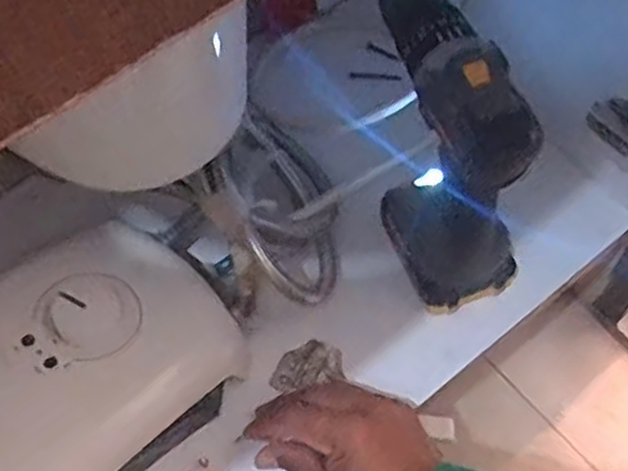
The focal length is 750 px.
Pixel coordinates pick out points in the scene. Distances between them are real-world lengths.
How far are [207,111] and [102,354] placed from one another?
0.179 metres

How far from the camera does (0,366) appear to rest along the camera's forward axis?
0.507 metres

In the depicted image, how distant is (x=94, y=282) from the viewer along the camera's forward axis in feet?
1.776

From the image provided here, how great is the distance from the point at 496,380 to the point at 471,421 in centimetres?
5.6

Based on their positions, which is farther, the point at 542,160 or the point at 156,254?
the point at 542,160

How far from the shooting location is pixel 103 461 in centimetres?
50.6

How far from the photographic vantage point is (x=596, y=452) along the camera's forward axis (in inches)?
29.26

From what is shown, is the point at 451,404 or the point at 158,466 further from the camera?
the point at 451,404

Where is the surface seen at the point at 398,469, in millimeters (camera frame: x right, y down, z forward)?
(54, 150, 469)

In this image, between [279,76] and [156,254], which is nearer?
[156,254]

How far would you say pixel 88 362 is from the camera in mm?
516

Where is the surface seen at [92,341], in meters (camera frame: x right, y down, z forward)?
(-0.151, 0.073, 0.521)

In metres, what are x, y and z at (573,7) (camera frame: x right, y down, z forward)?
(0.203, -0.178, 0.594)

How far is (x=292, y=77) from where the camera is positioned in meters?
0.729

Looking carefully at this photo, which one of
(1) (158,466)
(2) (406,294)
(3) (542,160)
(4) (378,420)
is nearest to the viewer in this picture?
(4) (378,420)

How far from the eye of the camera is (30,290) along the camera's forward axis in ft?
1.748

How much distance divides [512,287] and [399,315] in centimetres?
9.9

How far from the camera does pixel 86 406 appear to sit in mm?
509

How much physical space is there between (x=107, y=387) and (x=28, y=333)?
0.208ft

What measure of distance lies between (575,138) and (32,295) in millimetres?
456

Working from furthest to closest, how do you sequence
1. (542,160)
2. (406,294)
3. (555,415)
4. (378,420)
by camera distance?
(555,415), (542,160), (406,294), (378,420)

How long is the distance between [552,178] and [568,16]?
151 millimetres

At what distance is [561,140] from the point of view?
0.665 m
